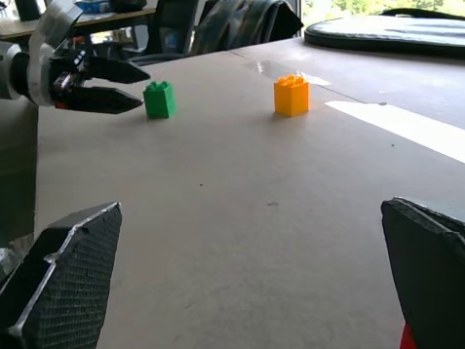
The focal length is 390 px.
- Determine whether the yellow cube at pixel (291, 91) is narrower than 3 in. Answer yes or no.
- yes
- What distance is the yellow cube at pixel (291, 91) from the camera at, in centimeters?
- 44.6 cm
